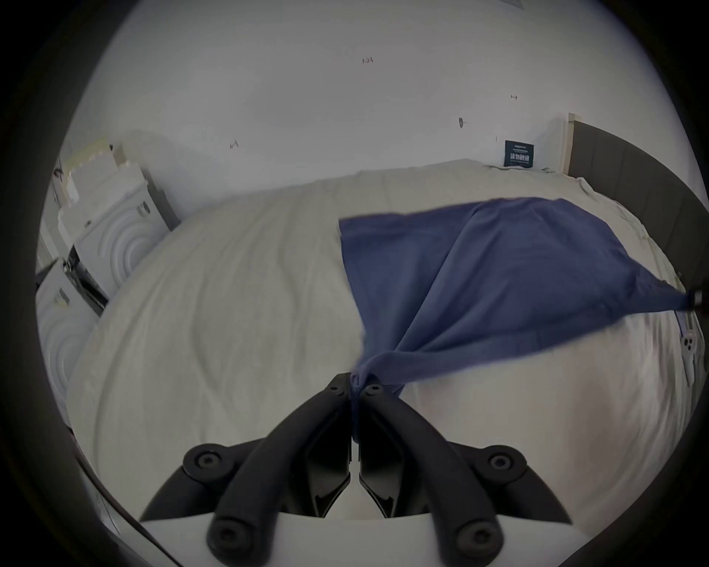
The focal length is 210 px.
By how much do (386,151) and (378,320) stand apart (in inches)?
30.47

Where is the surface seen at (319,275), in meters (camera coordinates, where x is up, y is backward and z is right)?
(0.014, -0.315, -0.055)

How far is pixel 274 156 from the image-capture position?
0.763 m

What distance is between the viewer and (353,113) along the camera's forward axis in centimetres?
63.2

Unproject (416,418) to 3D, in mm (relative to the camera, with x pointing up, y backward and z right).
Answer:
(-51, -67, 23)

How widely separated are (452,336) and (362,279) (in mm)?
141

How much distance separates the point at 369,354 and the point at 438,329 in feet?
0.256

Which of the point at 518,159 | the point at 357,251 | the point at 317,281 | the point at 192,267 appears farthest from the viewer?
the point at 518,159

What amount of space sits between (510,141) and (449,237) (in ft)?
2.691

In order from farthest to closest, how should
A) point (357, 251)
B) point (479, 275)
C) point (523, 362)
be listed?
point (357, 251) > point (479, 275) > point (523, 362)

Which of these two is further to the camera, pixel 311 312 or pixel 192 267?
pixel 192 267

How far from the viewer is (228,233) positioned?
51.9 cm

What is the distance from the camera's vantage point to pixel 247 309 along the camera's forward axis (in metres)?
0.287

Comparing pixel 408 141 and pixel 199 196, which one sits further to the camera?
pixel 199 196

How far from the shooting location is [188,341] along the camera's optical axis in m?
0.259

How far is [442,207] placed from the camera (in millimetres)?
390

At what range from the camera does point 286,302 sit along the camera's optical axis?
0.934ft

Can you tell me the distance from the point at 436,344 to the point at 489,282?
116mm

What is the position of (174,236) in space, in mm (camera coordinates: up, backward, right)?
(215, -688, -807)

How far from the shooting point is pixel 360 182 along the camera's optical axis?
2.032ft

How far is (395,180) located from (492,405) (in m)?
0.622

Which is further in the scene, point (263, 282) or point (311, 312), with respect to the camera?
point (263, 282)

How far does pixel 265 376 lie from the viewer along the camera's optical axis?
21.0 cm
